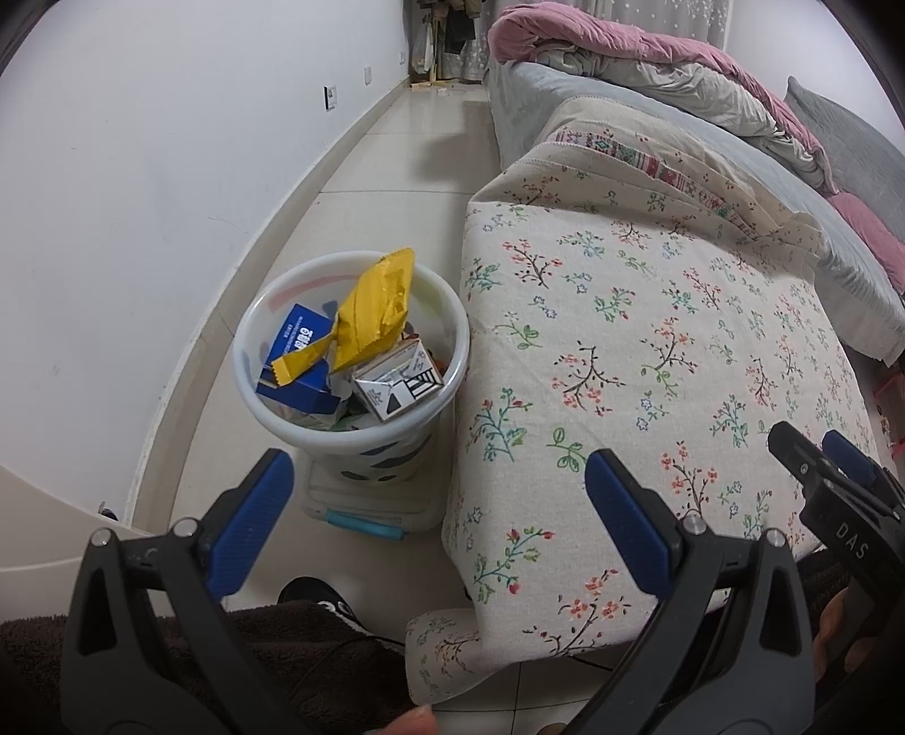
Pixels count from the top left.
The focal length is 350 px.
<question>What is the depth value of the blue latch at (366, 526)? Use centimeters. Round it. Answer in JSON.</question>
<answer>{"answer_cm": 34}</answer>
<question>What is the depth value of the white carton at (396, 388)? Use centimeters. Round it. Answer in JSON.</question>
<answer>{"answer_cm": 21}</answer>
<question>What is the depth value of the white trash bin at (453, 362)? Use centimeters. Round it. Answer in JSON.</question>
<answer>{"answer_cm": 24}</answer>
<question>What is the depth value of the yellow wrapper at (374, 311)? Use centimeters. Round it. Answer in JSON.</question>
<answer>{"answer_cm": 24}</answer>
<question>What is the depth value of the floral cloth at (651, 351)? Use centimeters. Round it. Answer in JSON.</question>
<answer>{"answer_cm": 24}</answer>
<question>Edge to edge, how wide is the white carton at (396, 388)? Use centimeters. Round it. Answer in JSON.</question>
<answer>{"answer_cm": 4}</answer>
